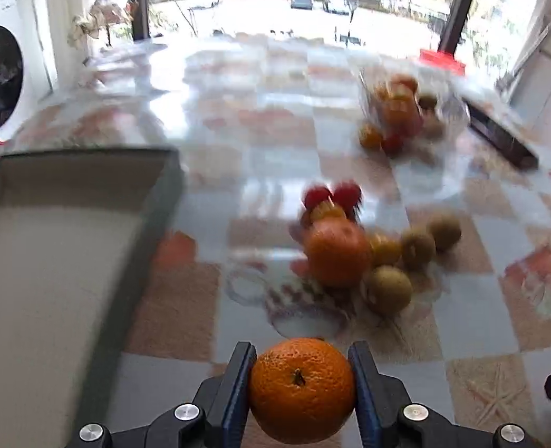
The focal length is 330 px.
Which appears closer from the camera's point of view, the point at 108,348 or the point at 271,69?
the point at 108,348

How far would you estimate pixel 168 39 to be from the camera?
54.9 centimetres

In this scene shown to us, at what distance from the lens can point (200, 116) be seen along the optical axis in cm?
32.4

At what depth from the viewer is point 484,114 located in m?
0.391

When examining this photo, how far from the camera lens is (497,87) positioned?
4.625 ft

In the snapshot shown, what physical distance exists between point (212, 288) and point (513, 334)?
0.671 feet

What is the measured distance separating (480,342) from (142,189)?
26.4 centimetres

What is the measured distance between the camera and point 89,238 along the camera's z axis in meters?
0.205

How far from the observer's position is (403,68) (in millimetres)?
496

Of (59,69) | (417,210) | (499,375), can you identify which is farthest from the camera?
(59,69)

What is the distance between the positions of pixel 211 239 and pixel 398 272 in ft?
0.390

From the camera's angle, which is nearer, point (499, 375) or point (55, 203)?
point (499, 375)

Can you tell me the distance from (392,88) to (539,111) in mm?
1763

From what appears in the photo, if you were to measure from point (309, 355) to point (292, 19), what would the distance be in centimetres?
287.5

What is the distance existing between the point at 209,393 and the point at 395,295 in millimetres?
120

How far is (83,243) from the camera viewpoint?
202 mm

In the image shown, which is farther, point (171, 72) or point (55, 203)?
point (171, 72)

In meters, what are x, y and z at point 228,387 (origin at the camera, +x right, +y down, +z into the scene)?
(-0.015, 0.047, 0.086)

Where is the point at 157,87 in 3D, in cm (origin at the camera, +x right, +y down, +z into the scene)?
(-15.4, -18.0, 38.0)

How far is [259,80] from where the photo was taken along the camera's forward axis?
1.299 feet

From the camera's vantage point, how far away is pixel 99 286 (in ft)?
0.589

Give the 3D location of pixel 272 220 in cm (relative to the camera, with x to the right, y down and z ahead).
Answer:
(-0.2, -0.2, 22.6)

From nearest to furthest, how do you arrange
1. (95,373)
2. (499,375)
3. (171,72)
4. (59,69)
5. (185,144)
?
(95,373), (499,375), (185,144), (171,72), (59,69)
